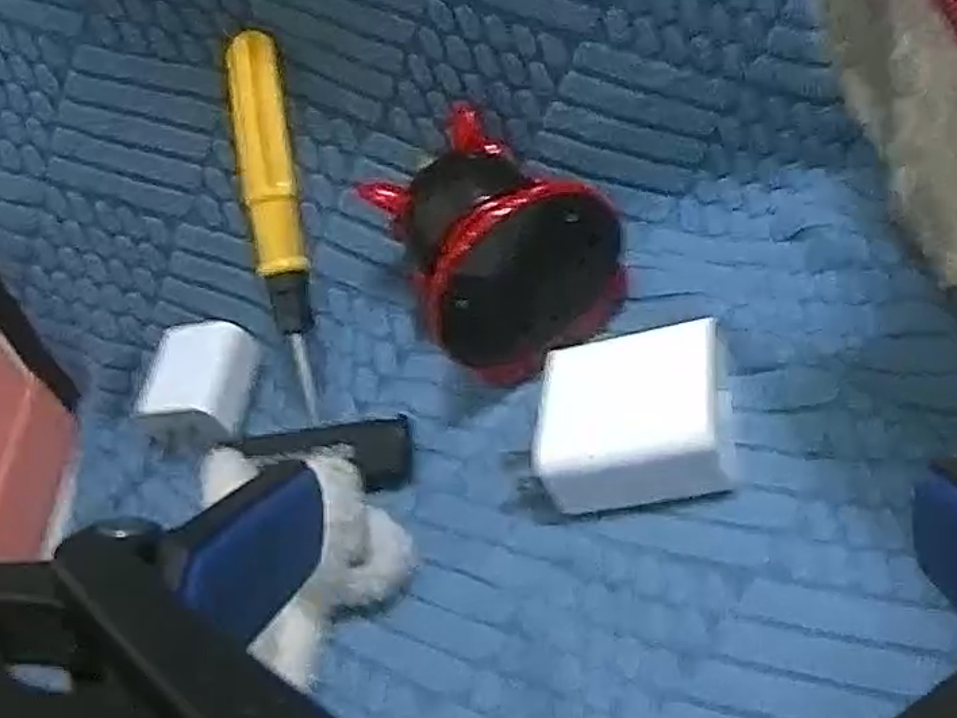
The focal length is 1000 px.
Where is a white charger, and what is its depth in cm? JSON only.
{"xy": [630, 436], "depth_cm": 28.7}
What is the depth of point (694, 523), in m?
0.294
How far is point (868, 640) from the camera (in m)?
0.246
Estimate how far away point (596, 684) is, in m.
0.261
